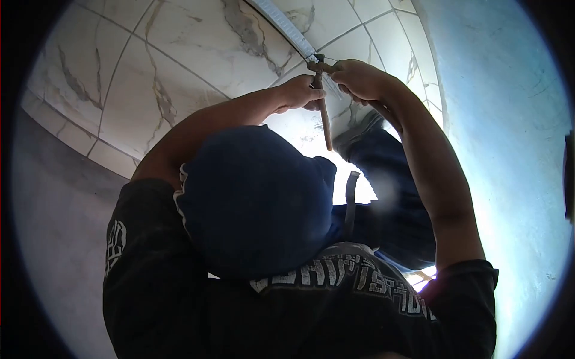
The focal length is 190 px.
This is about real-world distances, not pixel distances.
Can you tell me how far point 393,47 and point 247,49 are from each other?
1.325 feet

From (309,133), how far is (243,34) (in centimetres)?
38.3

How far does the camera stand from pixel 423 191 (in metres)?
0.244

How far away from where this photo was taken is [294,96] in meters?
0.335

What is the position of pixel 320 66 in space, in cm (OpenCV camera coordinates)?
(5.4, -23.5, 33.5)

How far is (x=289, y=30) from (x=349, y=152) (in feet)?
1.416

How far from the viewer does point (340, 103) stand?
0.526 m

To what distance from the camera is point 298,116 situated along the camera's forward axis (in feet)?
1.797

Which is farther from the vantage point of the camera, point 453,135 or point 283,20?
point 453,135

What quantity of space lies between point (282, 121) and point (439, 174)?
1.508 ft

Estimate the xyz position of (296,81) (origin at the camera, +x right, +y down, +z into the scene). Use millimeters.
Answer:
(3, -194, 336)

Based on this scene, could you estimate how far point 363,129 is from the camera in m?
0.589

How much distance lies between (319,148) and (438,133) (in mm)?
475

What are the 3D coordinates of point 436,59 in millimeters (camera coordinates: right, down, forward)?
(383, -321, 308)

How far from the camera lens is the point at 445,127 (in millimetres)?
564

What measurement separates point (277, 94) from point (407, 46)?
1.491 feet

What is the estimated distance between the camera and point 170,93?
0.363 meters

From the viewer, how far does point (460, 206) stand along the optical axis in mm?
177

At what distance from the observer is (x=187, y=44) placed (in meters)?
0.280
